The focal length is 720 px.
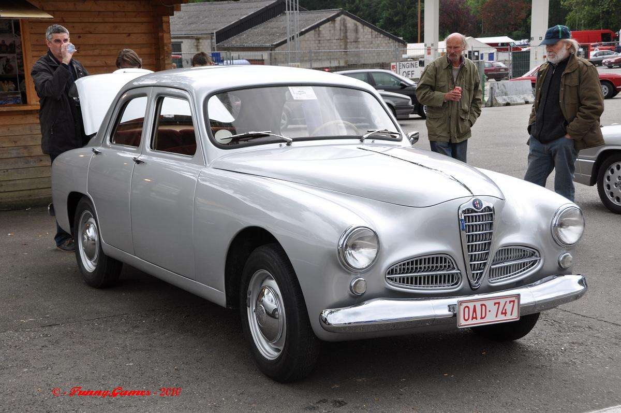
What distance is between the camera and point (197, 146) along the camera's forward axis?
15.5 feet

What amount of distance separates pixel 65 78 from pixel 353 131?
10.7ft

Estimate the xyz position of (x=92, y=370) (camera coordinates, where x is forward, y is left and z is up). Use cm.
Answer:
(426, 129, -97)

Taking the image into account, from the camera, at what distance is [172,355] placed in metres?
4.50

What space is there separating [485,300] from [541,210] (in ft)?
2.58

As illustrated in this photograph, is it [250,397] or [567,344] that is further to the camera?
[567,344]

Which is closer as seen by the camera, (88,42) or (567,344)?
(567,344)

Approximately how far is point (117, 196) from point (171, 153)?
70 cm

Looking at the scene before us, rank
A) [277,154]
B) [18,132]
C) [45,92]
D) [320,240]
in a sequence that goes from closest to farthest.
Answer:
[320,240] → [277,154] → [45,92] → [18,132]

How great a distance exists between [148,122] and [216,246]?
1473 mm

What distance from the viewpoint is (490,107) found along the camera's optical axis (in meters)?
27.5

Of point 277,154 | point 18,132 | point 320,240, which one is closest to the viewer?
point 320,240

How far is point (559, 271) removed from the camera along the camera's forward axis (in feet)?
13.6

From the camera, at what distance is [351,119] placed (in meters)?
5.13

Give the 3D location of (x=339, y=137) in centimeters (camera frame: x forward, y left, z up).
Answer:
(496, -20, 47)

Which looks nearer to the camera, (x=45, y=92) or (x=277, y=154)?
(x=277, y=154)

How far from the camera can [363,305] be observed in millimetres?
3521

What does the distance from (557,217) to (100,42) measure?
27.0 ft

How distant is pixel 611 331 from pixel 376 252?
6.94 feet

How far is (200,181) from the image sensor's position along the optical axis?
451 cm

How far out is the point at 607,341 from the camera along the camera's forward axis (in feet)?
15.0

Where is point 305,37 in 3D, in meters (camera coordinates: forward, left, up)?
(62.62, 0.47, 14.68)

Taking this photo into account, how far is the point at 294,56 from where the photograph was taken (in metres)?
46.6
